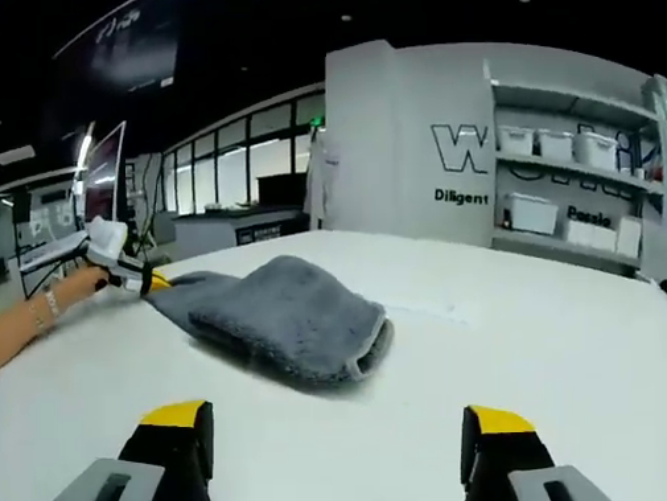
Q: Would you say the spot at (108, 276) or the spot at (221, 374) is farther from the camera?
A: Probably the spot at (108, 276).
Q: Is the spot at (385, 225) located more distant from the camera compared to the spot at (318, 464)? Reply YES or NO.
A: YES
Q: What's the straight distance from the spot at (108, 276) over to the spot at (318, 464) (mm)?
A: Best guess: 460 millimeters.
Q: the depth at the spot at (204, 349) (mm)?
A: Somewhere near 289 millimeters.
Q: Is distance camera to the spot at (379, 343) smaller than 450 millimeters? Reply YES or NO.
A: YES
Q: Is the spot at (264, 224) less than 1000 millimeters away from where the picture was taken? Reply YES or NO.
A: NO
